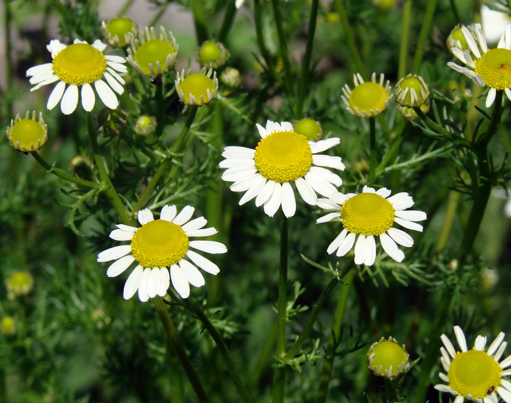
Operator: How wide is the daisy flower seen at x=162, y=252, so I know how far to open the claw? Round it.
Robot: approx. 2 cm
Operator: How far is the white daisy petal seen at x=208, y=246 from me, looking through this camera? Round it.
Robot: approx. 12 cm
